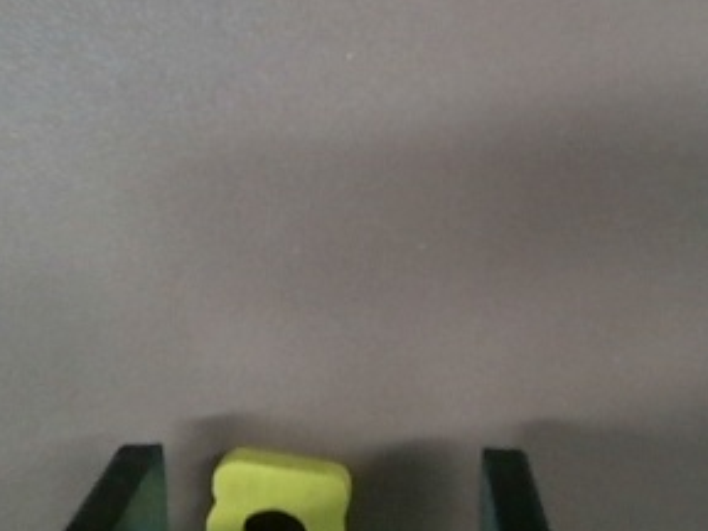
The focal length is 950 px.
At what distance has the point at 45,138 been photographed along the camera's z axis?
0.171 m

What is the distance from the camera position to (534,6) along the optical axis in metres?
0.161

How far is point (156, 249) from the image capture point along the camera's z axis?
17.3 centimetres

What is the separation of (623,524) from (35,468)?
0.107m

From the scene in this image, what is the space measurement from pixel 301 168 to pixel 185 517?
6.7 centimetres

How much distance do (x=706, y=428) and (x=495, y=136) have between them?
2.54 inches

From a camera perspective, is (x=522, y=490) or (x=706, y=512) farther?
(x=706, y=512)

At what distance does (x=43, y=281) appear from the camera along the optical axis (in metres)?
0.175

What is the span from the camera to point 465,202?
0.168m

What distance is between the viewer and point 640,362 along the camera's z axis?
17.0cm

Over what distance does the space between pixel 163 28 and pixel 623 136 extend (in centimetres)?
8.3

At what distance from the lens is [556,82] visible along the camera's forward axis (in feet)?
0.535

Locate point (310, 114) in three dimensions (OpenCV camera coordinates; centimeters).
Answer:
(-0.7, -2.7, 16.7)

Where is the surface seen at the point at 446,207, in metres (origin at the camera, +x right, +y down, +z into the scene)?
(0.016, -0.010, 0.168)

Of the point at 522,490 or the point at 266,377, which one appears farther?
the point at 266,377

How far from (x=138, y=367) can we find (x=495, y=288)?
6.6cm

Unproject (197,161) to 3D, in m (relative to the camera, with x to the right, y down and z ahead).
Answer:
(-0.028, -0.019, 0.169)

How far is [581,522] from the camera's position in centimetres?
17.6

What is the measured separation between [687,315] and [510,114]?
48 mm

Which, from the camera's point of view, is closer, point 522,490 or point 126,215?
point 522,490

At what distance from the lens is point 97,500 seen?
14.4 centimetres
